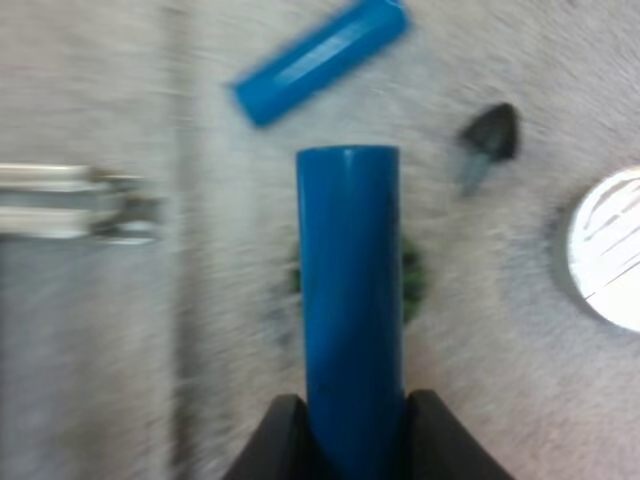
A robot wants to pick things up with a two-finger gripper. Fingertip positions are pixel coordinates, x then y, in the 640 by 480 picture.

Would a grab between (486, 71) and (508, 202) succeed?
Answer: Yes

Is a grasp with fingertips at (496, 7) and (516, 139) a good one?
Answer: No

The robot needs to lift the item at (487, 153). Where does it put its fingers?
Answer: [[444, 103], [541, 175]]

